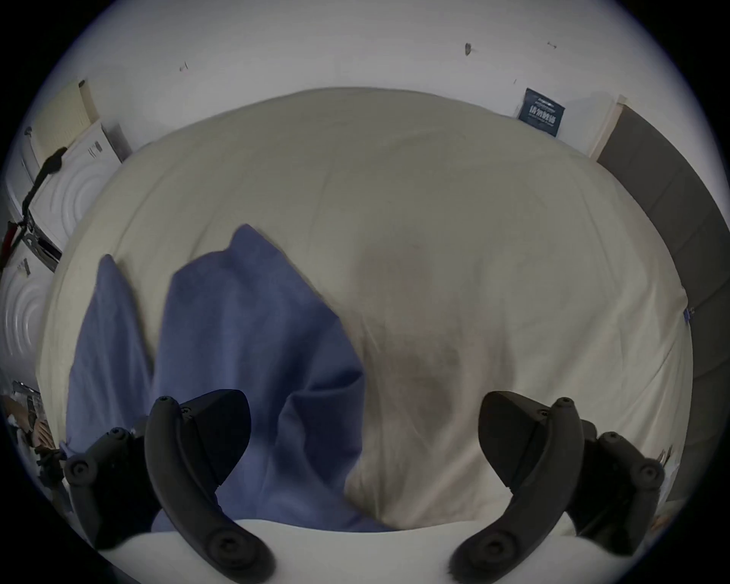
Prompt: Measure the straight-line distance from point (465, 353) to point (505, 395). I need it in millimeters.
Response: around 48 mm

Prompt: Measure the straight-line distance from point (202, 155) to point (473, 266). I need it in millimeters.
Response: around 428 mm

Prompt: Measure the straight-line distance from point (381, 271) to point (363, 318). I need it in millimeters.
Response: around 33 mm

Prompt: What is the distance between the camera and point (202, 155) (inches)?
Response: around 9.8 in

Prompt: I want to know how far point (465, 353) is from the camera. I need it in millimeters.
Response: around 115 mm

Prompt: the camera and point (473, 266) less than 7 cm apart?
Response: no

